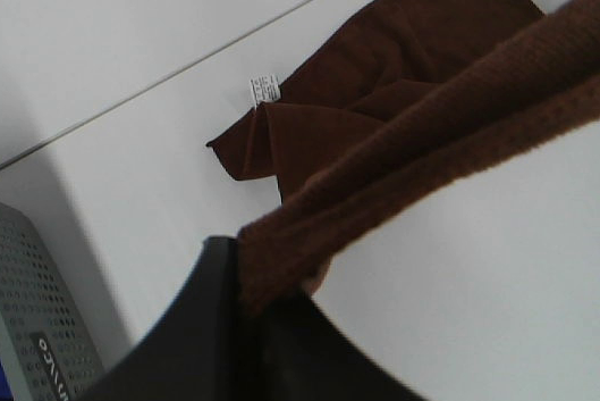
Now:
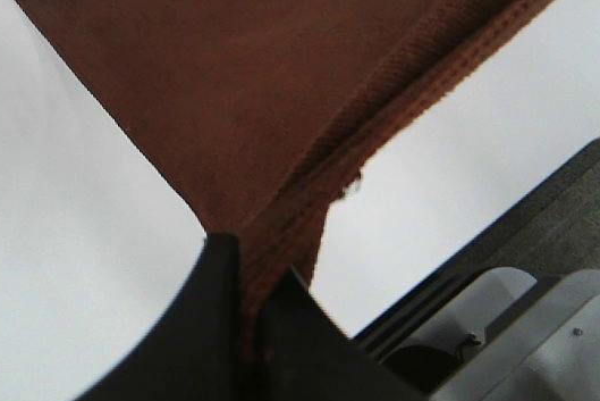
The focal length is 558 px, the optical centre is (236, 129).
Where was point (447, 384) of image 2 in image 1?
out of view
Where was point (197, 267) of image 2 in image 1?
on the gripper
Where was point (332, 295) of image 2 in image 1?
out of view
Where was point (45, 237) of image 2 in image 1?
out of view
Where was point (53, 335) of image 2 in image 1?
out of view
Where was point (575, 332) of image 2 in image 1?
out of view
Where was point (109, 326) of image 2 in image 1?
out of view
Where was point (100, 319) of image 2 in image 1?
out of view
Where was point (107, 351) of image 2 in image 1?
out of view
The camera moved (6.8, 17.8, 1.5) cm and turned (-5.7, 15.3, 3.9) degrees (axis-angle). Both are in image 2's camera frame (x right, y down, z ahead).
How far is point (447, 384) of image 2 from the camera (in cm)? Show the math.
Match in image 1: out of view, so can't triangulate
Depth by eye ≈ 56.6 cm
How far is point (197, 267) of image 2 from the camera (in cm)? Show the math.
Match in image 1: it moves with the camera, so can't triangulate
Depth by eye ≈ 10.1 cm
